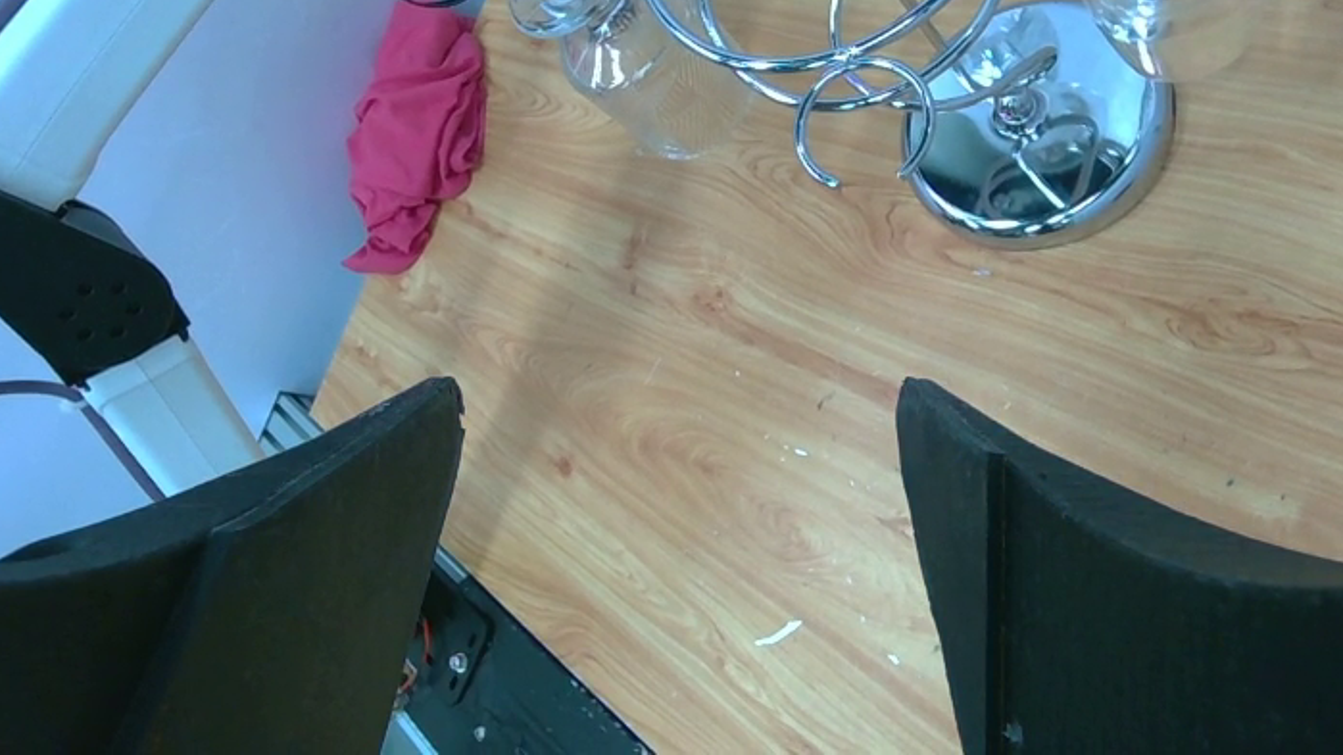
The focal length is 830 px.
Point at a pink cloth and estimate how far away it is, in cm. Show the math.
Position in the image: (419, 110)
Edge pixels: (404, 269), (426, 9)
Size in the image = √((426 - 404)² + (269 - 9)²) = 261 px
True size ≈ 24.8 cm
Distance = focal length × true size / size in the image = 830 × 24.8 / 261 = 78.9 cm
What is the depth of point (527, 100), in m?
0.742
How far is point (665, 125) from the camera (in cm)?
38.0
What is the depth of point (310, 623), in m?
0.093
